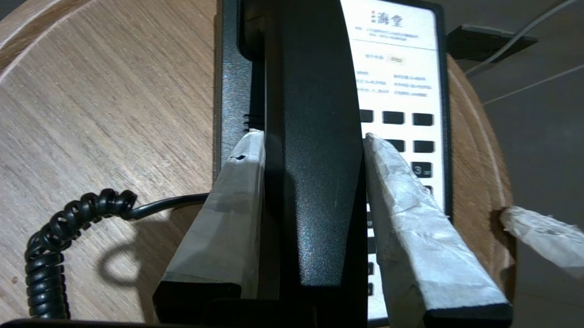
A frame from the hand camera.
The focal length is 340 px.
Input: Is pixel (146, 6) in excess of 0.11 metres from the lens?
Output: yes
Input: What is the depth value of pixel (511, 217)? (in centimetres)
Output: Looks like 26.3 centimetres.
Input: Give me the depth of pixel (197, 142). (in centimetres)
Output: Depth: 22.6 centimetres.
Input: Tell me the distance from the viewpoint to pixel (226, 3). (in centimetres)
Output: Close to 19.6 centimetres.
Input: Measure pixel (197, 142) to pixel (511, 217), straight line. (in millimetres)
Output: Around 244 millimetres, point to point.
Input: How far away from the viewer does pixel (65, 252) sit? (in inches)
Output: It's about 7.5 inches away.
